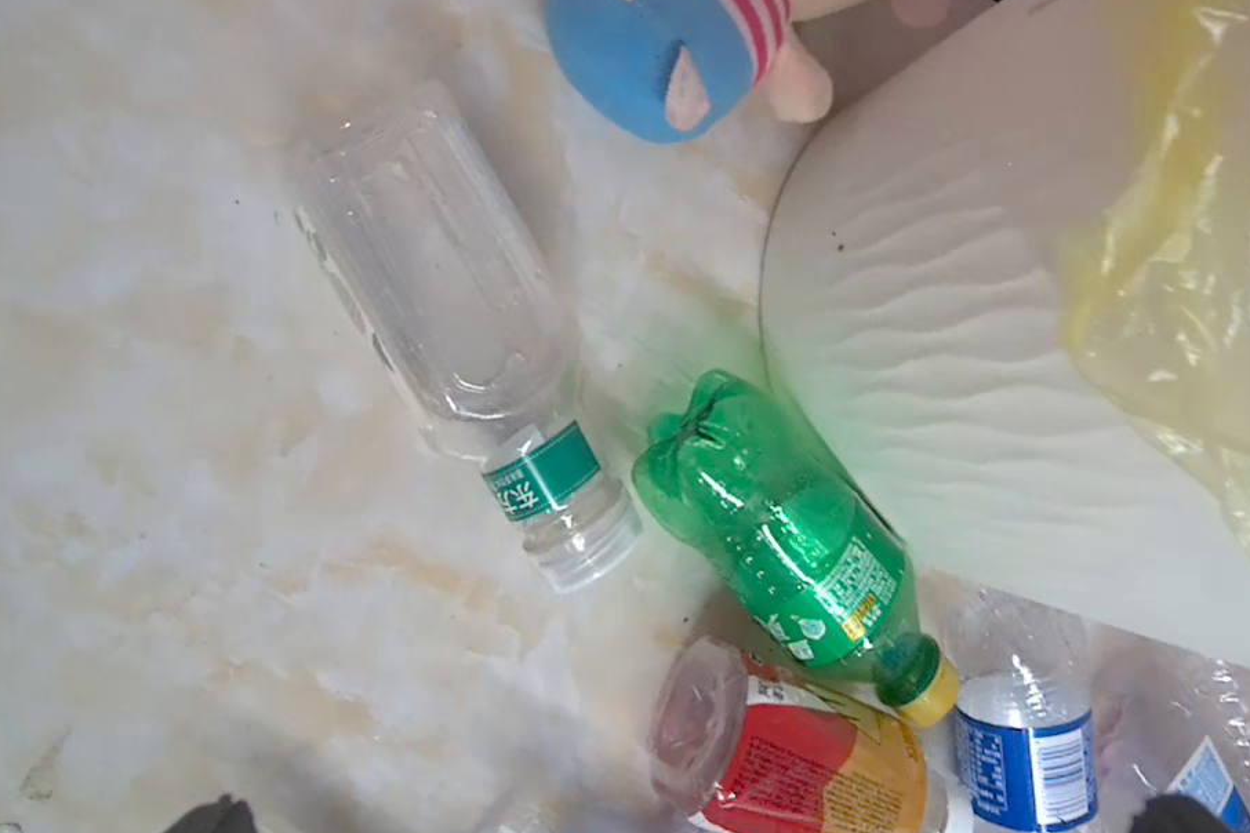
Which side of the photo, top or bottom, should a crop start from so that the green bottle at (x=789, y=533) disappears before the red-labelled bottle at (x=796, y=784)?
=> Top
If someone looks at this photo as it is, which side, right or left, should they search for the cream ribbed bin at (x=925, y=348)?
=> Right
